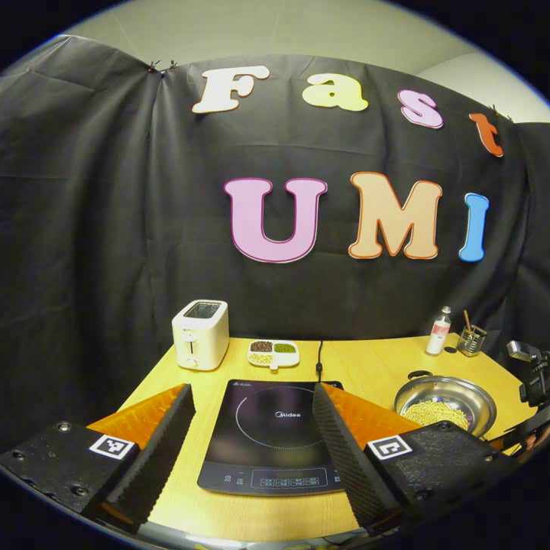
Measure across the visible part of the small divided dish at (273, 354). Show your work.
True span ≈ 15.2 cm
Edges: (247, 354), (298, 356)
Apparent span = √((298 - 247)² + (356 - 354)²) = 51 px
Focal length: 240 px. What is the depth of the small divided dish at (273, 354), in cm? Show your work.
Distance = focal length · true span / apparent span = 240 · 15.2 / 51 = 71.5 cm
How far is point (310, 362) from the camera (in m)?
0.661
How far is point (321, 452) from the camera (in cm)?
29.1
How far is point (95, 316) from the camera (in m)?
0.633
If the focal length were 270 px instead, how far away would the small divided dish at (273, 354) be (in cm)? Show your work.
Distance = focal length · true span / apparent span = 270 · 15.2 / 51 = 80.5 cm
